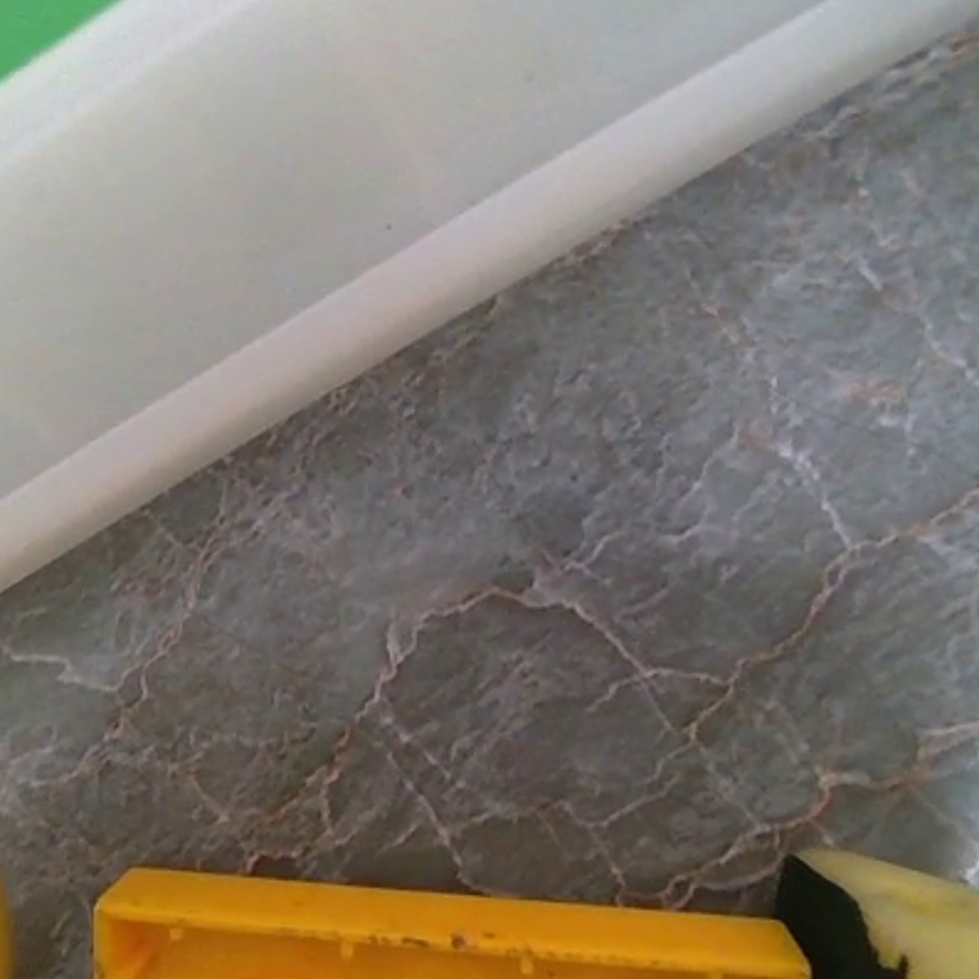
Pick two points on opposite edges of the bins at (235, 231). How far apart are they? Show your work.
Physical span ≈ 2.6 cm
Edges: (106, 13), (329, 388)
Span in the image = √((329 − 106)² + (388 − 13)²) = 436 px
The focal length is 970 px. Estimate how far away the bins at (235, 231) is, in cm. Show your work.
Depth = focal length × physical span ÷ span in the image = 970 × 2.6 ÷ 436 = 5.8 cm
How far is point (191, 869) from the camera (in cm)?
10.2
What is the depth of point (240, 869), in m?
0.102
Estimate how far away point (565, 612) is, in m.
0.096
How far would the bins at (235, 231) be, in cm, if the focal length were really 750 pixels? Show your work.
Depth = focal length × physical span ÷ span in the image = 750 × 2.6 ÷ 436 = 4.5 cm
